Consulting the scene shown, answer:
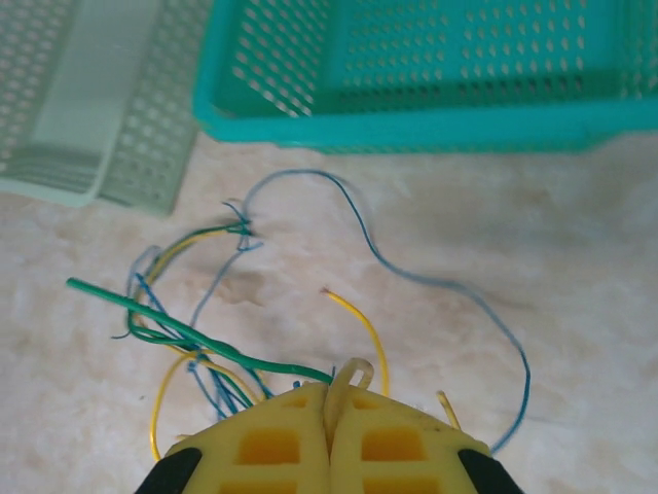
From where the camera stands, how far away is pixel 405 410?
7.6 centimetres

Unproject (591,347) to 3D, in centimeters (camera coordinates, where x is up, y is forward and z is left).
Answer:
(-5.4, 22.7, -14.9)

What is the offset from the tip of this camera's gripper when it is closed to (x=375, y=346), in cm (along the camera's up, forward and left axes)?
(-2.8, 17.7, -3.0)

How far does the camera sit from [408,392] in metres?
0.257

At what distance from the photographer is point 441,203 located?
0.904 ft

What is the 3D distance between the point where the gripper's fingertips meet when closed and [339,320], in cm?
19.1

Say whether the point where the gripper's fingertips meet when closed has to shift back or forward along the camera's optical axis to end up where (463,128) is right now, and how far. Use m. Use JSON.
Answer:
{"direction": "forward", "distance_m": 0.080}

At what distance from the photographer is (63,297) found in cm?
39.0

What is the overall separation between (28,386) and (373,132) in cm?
40.7

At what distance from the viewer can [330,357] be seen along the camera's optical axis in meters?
0.281

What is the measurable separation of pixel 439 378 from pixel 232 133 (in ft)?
0.625

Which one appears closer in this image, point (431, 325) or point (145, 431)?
point (431, 325)

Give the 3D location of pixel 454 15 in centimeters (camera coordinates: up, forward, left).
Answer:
(17.5, 29.8, -9.3)

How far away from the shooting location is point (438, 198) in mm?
277

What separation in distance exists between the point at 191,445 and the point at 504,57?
305 millimetres

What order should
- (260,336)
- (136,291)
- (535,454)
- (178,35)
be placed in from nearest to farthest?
(535,454) < (260,336) < (178,35) < (136,291)

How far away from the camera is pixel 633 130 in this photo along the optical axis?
0.151m

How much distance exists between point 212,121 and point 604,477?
286mm

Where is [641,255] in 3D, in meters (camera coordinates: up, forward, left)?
(-0.002, 0.228, -0.177)

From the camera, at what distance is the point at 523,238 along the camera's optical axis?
252mm

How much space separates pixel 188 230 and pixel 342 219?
0.142 m

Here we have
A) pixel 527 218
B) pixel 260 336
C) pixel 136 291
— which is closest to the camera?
pixel 527 218

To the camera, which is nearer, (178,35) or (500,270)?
(500,270)

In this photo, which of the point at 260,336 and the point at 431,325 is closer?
the point at 431,325

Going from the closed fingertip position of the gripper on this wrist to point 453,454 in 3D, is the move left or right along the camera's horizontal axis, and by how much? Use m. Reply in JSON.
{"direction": "right", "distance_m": 0.019}

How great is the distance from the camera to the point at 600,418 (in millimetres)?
218

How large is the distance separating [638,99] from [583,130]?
0.068 ft
